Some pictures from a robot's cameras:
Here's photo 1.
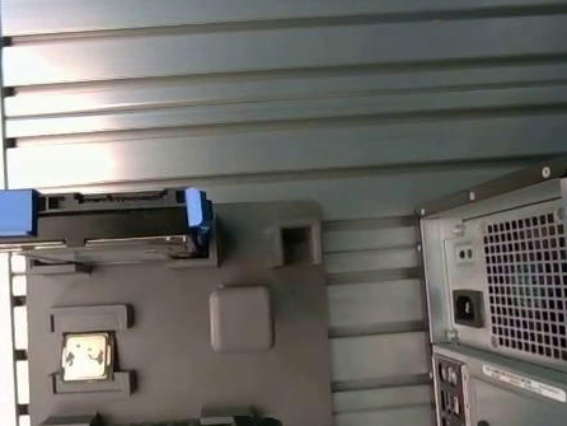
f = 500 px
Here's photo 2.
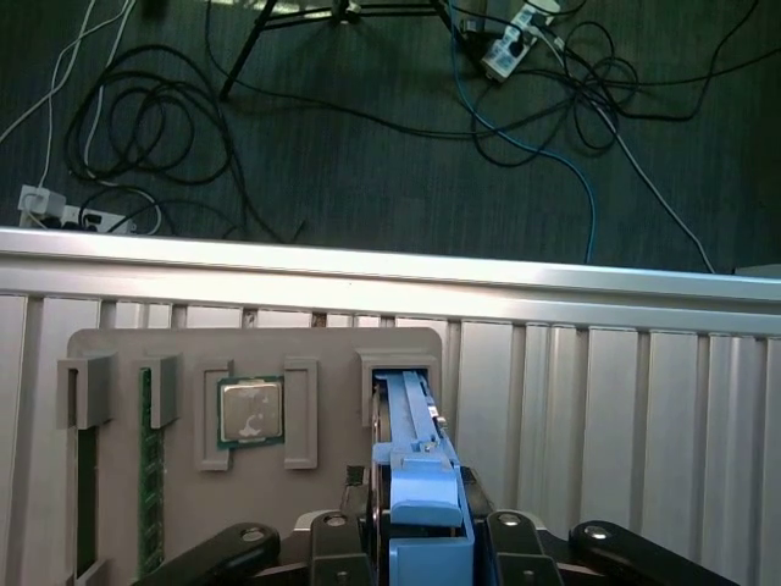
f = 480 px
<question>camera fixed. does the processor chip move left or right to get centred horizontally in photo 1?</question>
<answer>right</answer>
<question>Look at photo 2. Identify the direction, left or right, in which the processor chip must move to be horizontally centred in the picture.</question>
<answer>right</answer>
